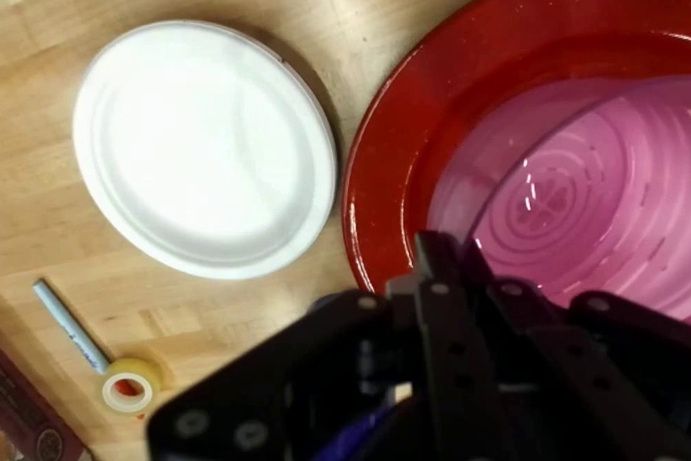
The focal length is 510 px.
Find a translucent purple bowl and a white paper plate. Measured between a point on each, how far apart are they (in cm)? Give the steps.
Translucent purple bowl: at (607, 188), depth ≈ 20.5 cm
White paper plate: at (203, 133), depth ≈ 29.0 cm
Gap in the image plane ≈ 19.1 cm
Depth gap = 29.0 - 20.5 = 8.5 cm
Total distance = √(gap in the image plane² + depth gap²) = √(19.1² + 8.5²) = 20.9 cm
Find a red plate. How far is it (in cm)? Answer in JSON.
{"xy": [607, 18], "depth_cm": 22.7}
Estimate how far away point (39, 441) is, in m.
0.42
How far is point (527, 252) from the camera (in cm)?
21.6
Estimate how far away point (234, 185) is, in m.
0.30
